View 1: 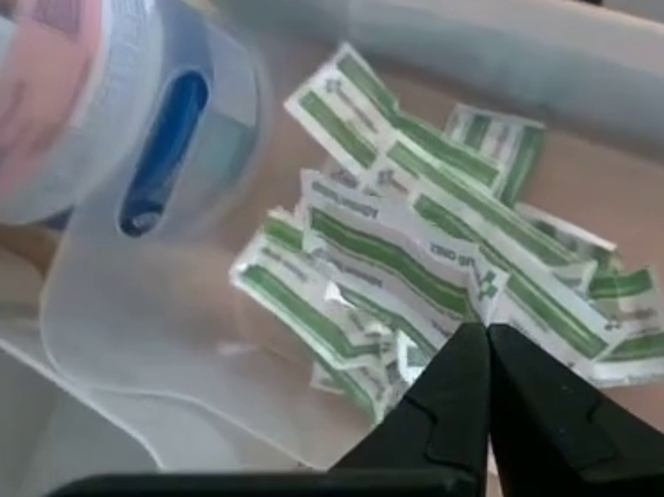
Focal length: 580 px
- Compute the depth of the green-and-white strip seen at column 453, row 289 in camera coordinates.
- 0.182 m
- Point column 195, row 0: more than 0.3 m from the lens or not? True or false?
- false
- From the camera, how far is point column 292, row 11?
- 0.203 m
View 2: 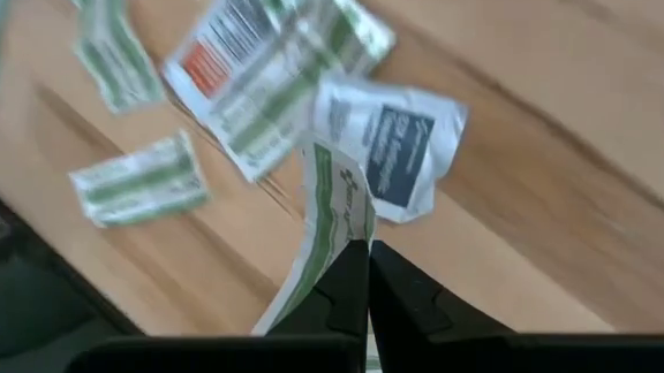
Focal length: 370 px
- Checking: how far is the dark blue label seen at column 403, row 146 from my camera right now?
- 0.139 m
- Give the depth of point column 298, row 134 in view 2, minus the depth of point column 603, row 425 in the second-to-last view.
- 0.090 m
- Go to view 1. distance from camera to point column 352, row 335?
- 0.204 m
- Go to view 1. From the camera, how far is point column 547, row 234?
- 0.173 m
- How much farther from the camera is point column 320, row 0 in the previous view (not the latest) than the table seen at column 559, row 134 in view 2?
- 0.067 m
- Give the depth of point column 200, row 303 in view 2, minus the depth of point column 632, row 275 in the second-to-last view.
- 0.040 m
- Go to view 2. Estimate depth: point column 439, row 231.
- 0.143 m
